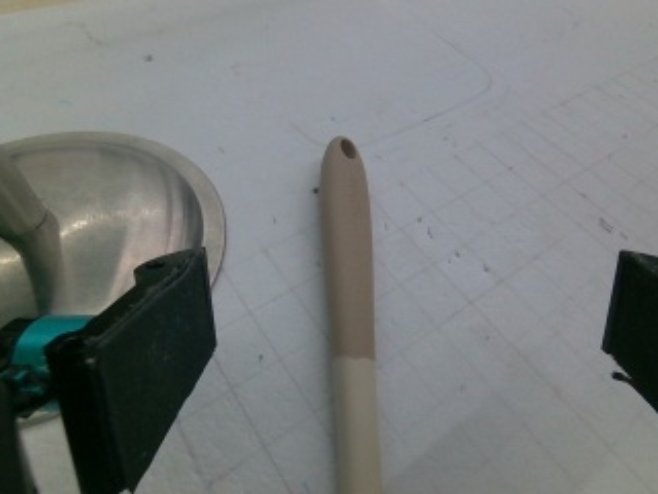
Which one is deeper in the image, the spatula at column 354, row 309 or the spot at pixel column 461, row 71?
The spot at pixel column 461, row 71

Depth check: is the spot at pixel column 235, row 50 in front of the spot at pixel column 508, row 414 from the camera's point of view? Return a boolean.
False

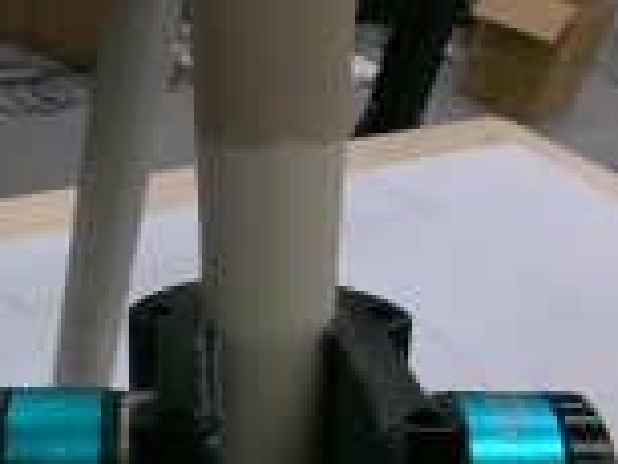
Which one is deeper in the image, the spot at pixel column 567, row 2 or the spatula handle at column 264, row 336?
The spot at pixel column 567, row 2

Depth check: is the spot at pixel column 34, row 268 in front of the spot at pixel column 519, row 106 from the camera's point of view? Return a boolean.
True

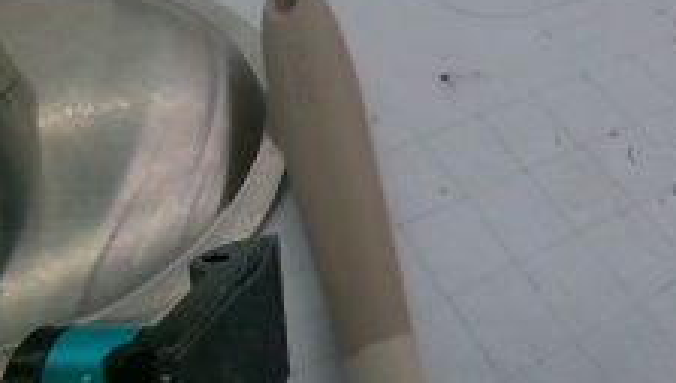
Which one is deeper in the image, the spot at pixel column 387, row 152 or the beige spatula at column 351, row 278?
The spot at pixel column 387, row 152

Depth check: is the spot at pixel column 230, row 354 in front of the spot at pixel column 270, row 13 from the camera's point of view? Return a boolean.
True

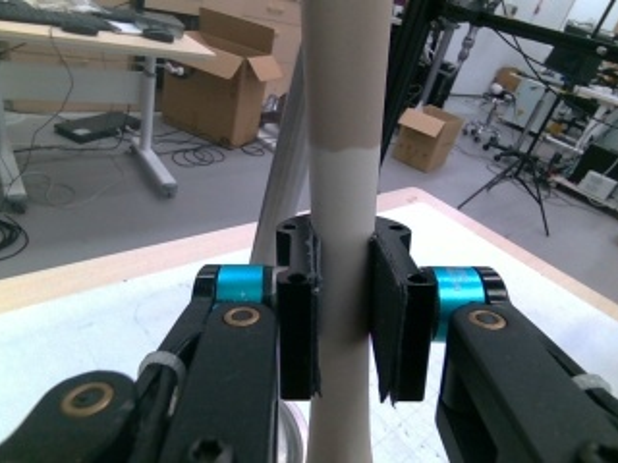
Which one is deeper in the image, the pale wooden flat-bladed spatula at column 344, row 240 or the spot at pixel column 207, row 145?
The spot at pixel column 207, row 145

Depth check: is the spot at pixel column 259, row 49 in front of the spot at pixel column 8, row 371 from the camera's point of view? Return a boolean.
False

